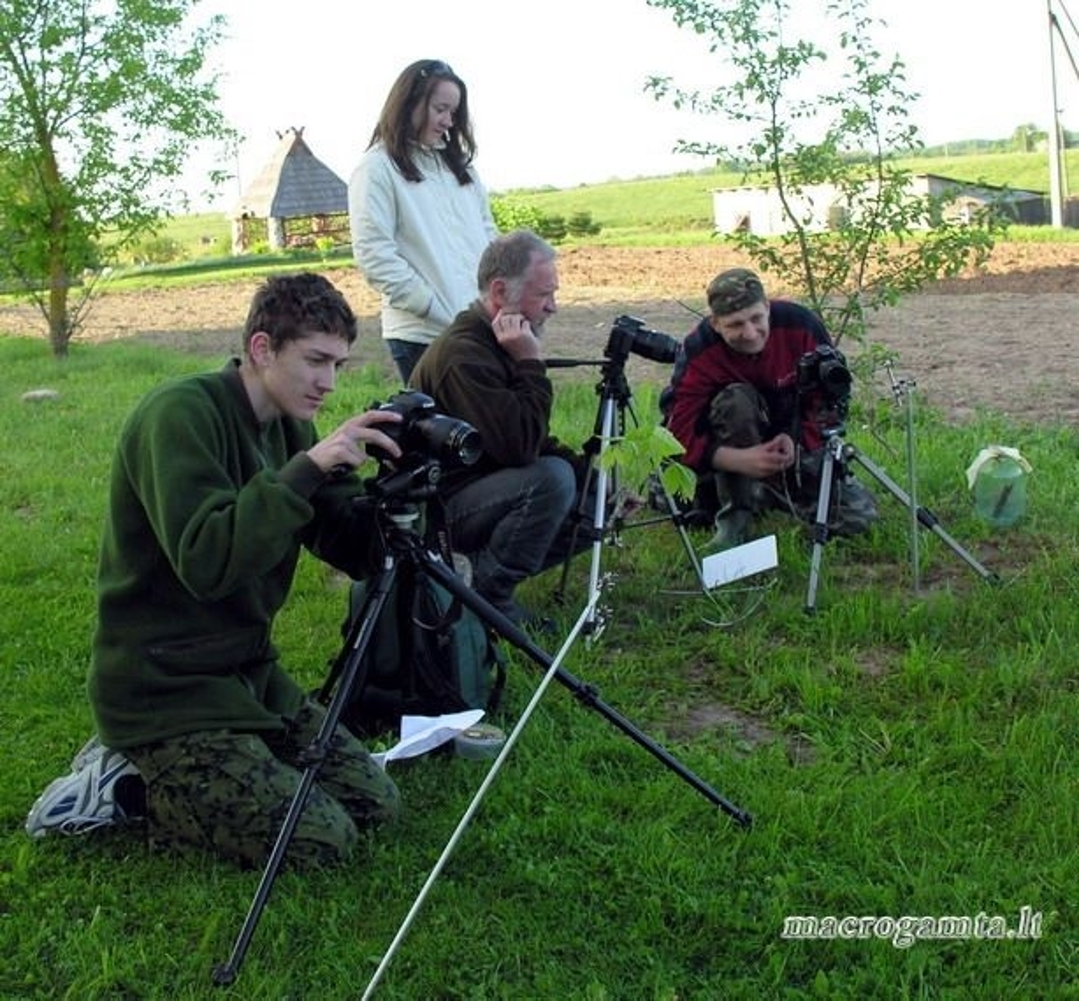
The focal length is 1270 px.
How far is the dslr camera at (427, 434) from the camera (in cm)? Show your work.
Edge pixels: (377, 402), (470, 467)
True size ≈ 25.9 cm
Apparent size = √((470 − 377)² + (467 − 402)²) = 113 px
Distance from the camera = focal length × true size / apparent size = 1270 × 25.9 / 113 = 291.1 cm
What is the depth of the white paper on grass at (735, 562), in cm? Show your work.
Edge pixels: (701, 576), (778, 551)
True size ≈ 29.2 cm
Apparent size = √((778 − 701)² + (576 − 551)²) = 81 px
Distance from the camera = focal length × true size / apparent size = 1270 × 29.2 / 81 = 457.8 cm
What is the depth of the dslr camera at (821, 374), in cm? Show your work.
Edge pixels: (827, 345), (827, 404)
True size ≈ 20.5 cm
Apparent size = 404 − 345 = 59 px
Distance from the camera = focal length × true size / apparent size = 1270 × 20.5 / 59 = 441.3 cm
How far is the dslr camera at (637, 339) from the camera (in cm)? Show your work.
Edge pixels: (605, 346), (680, 346)
True size ≈ 26.0 cm
Apparent size = 680 − 605 = 75 px
Distance from the camera = focal length × true size / apparent size = 1270 × 26.0 / 75 = 440.3 cm
